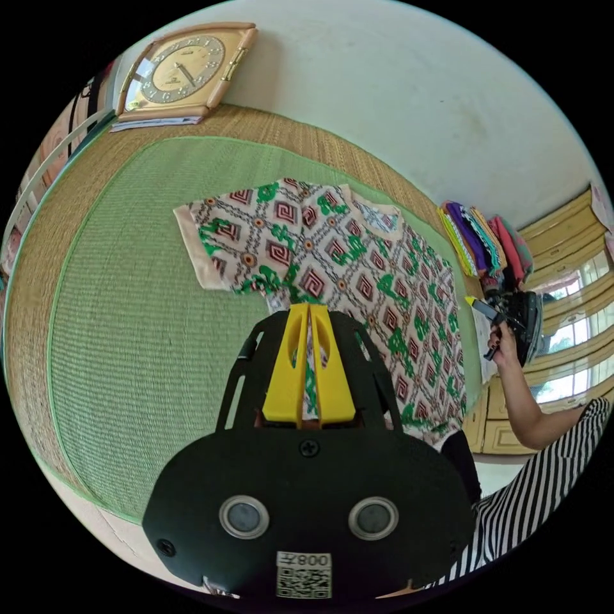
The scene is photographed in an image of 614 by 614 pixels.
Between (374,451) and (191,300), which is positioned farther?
(191,300)

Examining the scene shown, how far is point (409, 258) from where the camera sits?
409 mm

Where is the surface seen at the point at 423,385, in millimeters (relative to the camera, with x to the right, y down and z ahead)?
(241, 152, 319)

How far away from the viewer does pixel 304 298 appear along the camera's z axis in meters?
0.258

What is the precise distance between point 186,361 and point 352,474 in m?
0.207

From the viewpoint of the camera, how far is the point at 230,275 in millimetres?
215

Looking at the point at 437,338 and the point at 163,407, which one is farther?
the point at 437,338

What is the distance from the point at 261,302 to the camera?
232mm

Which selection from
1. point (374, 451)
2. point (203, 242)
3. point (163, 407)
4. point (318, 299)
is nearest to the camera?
point (374, 451)

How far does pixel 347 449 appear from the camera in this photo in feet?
0.153

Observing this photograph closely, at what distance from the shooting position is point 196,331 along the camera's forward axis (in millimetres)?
190

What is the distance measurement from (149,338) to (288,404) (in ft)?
0.680

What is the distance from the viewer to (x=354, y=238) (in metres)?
0.334

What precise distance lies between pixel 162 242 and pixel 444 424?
25.78 inches

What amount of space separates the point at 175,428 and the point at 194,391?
0.053m

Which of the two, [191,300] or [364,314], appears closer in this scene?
[191,300]

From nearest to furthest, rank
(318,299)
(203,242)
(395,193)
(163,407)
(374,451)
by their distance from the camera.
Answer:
(374,451) → (163,407) → (203,242) → (318,299) → (395,193)

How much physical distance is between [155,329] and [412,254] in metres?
0.553

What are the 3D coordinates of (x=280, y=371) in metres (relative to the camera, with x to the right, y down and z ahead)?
(-0.013, 0.025, 0.077)

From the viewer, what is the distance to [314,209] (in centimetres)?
30.8

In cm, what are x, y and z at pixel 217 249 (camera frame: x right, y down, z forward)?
(-12.2, -8.5, 21.2)

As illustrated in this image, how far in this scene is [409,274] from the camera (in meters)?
0.390

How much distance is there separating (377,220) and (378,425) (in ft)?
1.488
